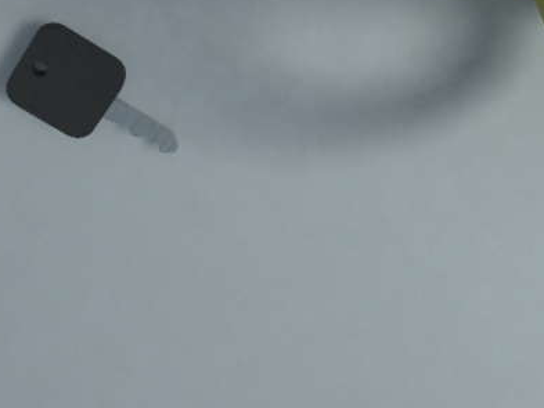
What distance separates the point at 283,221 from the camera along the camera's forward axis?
27.9 centimetres

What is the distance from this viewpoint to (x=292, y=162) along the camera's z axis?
26.9 centimetres

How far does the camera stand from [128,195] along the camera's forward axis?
27.6 centimetres

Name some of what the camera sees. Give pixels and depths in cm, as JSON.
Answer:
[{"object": "key", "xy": [78, 87], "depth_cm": 25.5}]

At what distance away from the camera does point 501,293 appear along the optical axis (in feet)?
0.950

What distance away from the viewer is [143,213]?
279 millimetres

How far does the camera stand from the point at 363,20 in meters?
0.248

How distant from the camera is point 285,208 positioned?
277mm

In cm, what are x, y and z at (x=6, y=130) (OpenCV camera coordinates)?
(-6.7, -1.9, 26.6)

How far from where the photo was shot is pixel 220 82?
257mm
